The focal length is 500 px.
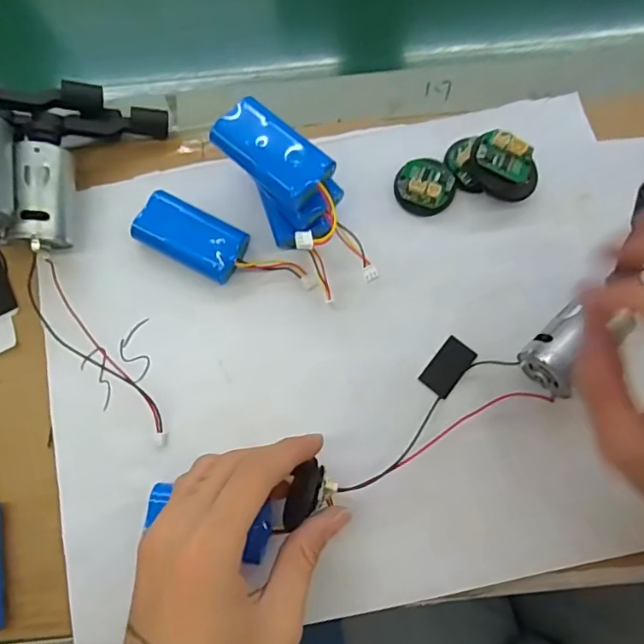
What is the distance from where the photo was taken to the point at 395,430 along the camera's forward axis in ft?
0.976

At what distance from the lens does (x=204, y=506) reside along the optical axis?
0.716 feet

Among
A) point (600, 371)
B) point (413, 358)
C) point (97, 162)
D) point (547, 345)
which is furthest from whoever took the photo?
point (97, 162)

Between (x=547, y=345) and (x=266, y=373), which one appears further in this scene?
(x=266, y=373)

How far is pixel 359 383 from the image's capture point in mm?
306

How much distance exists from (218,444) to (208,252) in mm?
116

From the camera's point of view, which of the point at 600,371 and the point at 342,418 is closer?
the point at 600,371

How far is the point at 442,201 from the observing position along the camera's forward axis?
31.5cm

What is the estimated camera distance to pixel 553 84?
1.135 feet

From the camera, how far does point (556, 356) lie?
0.266 m

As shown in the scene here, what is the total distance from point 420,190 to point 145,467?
23.7 centimetres

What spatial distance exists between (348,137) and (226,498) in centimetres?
24.3

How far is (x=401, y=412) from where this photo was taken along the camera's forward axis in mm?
300

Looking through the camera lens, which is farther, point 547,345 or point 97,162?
point 97,162

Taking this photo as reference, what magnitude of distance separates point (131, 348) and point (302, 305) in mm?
109

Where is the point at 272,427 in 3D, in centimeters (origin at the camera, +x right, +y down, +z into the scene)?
(-3.0, 6.4, 30.0)

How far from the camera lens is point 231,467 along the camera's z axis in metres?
0.242

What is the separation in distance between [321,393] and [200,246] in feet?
0.382

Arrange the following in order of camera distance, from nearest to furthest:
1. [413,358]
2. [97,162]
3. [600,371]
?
[600,371] < [413,358] < [97,162]

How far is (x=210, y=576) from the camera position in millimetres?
202

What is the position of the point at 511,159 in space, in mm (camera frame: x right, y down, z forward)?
(115, -99, 303)

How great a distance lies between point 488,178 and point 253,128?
0.474 ft

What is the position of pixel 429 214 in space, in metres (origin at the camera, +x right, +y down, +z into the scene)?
(0.069, -0.069, 0.319)
